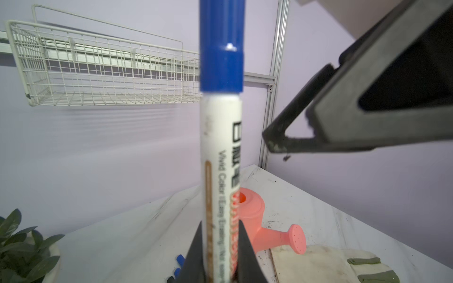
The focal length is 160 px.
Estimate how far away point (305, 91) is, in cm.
11.5
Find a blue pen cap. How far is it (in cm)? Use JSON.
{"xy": [220, 13], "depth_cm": 4.3}
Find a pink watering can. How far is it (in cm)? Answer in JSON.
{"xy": [265, 238], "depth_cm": 30.9}
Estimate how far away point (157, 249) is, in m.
0.35
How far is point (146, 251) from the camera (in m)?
0.35
